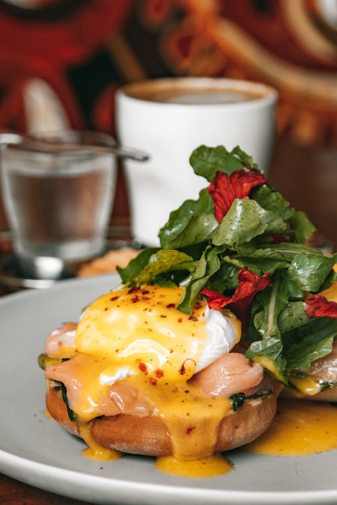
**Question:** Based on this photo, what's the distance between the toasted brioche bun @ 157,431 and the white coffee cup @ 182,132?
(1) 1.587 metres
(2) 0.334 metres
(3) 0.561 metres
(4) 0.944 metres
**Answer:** 2

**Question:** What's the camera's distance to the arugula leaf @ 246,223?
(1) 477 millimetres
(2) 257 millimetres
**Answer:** 1

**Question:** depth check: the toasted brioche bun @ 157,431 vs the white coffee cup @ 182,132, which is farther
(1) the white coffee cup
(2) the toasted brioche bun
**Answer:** 1

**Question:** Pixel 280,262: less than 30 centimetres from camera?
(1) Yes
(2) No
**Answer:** 2

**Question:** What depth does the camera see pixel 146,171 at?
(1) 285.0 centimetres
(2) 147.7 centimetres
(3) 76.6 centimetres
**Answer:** 3

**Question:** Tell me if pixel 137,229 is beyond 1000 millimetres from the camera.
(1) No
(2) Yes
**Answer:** 1

